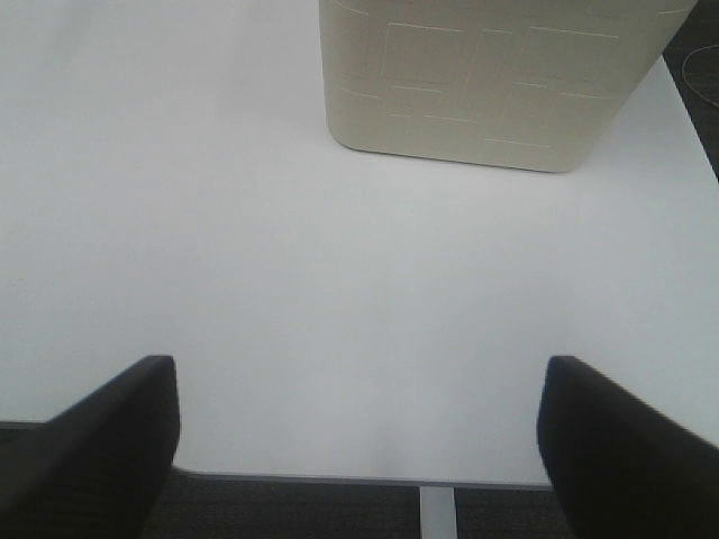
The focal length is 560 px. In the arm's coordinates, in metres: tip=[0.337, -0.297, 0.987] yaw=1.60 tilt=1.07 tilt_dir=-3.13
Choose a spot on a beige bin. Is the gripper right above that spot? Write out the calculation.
Beige bin: at (494, 78)
Where the gripper would land: below the image
Offset right in the image ≈ 0.100 m
Offset up in the image ≈ 0.280 m
Image right, in the arm's axes = (cos(yaw), sin(yaw)) = (cos(1.60), sin(1.60)) = (-0.029, 1.000)
Image up, in the arm's axes = (-sin(yaw), cos(yaw)) = (-1.000, -0.029)
Move = offset right × image right + offset up × image up = 0.100 × (-0.029, 1.000) + 0.280 × (-1.000, -0.029) = (-0.283, 0.092) m
Target = tip + move = (0.337, -0.297) + (-0.283, 0.092) = (0.054, -0.205) m
Length of the move = √((-0.283)² + 0.092²) = 0.298 m
Lined up (within 0.02 m)? 0.298 ≥ 0.02, so no
